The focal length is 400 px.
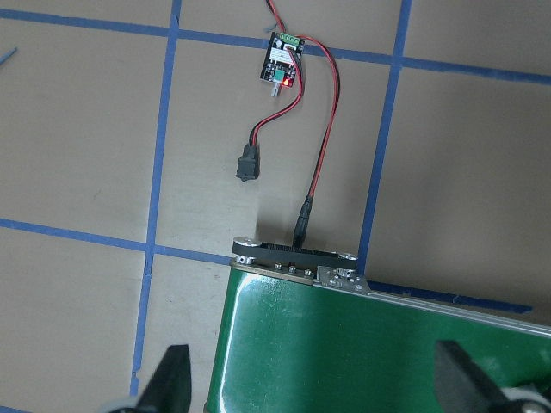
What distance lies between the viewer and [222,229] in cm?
44.9

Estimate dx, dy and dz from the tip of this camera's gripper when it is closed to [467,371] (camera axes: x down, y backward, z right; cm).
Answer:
(-0.8, 4.0, 4.5)

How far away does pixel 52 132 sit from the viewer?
1.502ft

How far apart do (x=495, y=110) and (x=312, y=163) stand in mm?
194

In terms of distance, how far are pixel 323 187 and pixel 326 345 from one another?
16.3 cm

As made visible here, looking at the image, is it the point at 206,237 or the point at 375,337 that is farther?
the point at 206,237

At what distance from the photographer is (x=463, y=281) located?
42.9 cm

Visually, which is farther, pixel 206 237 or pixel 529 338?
pixel 206 237

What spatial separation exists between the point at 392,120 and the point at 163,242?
28.6 cm

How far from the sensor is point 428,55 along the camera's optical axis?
0.411 m

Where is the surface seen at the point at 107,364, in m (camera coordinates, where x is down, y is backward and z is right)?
(0.188, -0.479, -0.205)

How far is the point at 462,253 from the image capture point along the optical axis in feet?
1.398

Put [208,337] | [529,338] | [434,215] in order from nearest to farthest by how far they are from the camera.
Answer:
1. [529,338]
2. [434,215]
3. [208,337]

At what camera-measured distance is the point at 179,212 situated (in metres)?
0.452

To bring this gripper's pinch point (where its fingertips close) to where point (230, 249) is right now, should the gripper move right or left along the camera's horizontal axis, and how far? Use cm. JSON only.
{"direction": "left", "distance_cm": 6.6}

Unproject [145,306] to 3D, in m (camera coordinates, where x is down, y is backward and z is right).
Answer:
(0.116, -0.467, -0.155)

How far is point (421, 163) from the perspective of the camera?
16.59 inches

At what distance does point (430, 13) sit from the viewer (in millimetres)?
406

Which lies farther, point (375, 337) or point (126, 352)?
point (126, 352)

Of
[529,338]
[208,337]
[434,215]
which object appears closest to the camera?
[529,338]

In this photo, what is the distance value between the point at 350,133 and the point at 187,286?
25.1 centimetres

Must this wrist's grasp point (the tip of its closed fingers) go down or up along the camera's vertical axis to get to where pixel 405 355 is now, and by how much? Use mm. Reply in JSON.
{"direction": "down", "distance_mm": 79}

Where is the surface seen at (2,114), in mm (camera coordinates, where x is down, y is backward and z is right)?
(-109, -461, -320)

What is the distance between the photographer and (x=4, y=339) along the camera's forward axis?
0.490m

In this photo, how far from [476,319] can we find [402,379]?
0.087 meters

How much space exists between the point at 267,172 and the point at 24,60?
306 mm

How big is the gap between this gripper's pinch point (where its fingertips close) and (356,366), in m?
0.239
